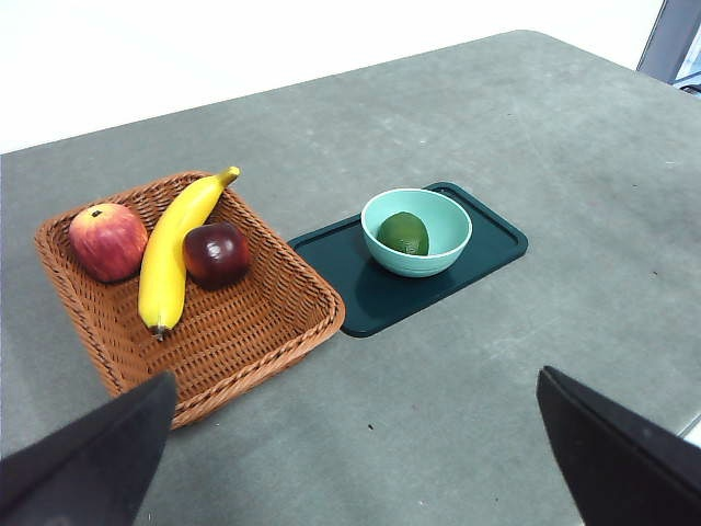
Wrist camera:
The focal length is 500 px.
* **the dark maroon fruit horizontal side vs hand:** left
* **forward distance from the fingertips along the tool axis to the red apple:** 0.351 meters
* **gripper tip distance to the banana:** 0.419 meters
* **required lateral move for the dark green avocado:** right
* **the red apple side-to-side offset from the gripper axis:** left 0.241 meters
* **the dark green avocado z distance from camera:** 0.543 meters
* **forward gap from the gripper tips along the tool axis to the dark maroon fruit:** 0.349 meters
